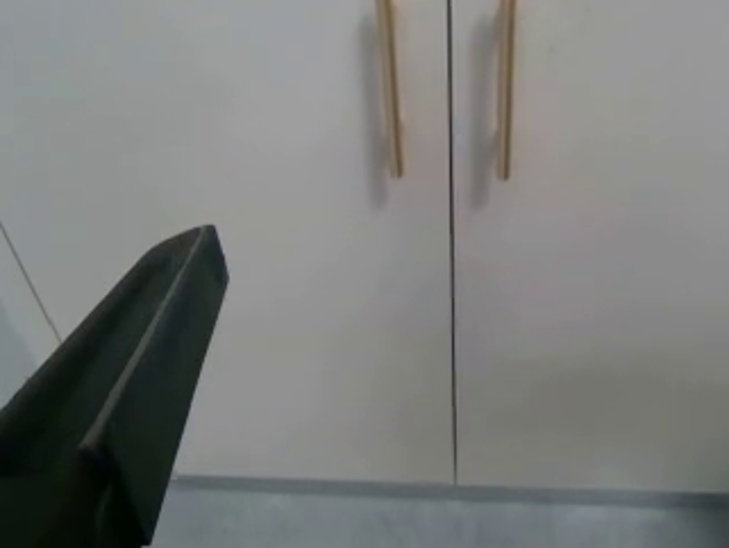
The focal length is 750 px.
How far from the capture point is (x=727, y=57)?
19.43 inches

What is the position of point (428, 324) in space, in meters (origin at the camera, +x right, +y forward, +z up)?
(0.062, 0.701, -0.049)

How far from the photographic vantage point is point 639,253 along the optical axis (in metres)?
0.613

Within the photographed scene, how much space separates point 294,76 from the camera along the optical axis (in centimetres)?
55.6

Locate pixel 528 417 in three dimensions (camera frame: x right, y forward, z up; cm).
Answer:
(17.6, 77.3, -15.5)

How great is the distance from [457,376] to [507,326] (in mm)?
87

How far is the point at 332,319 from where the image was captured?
711 millimetres

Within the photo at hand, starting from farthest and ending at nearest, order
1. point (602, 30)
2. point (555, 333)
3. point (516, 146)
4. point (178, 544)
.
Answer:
point (178, 544) > point (555, 333) > point (516, 146) > point (602, 30)

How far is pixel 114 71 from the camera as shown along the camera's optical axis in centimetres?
57.5

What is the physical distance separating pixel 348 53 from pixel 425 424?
42.2cm

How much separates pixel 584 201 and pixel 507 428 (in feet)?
1.002

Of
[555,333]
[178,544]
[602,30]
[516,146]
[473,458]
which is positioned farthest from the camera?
[178,544]

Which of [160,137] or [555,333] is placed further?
[555,333]

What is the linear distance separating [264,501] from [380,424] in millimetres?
282

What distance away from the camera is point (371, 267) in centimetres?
66.4

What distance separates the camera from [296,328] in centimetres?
72.6

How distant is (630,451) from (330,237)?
1.385 feet

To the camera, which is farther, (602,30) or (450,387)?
(450,387)

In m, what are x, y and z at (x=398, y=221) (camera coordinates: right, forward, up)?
(0.031, 0.628, 0.043)

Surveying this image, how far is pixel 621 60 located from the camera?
1.664 feet

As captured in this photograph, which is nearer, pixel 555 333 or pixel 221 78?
pixel 221 78

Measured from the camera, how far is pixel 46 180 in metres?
0.649

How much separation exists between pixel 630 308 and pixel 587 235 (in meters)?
0.096
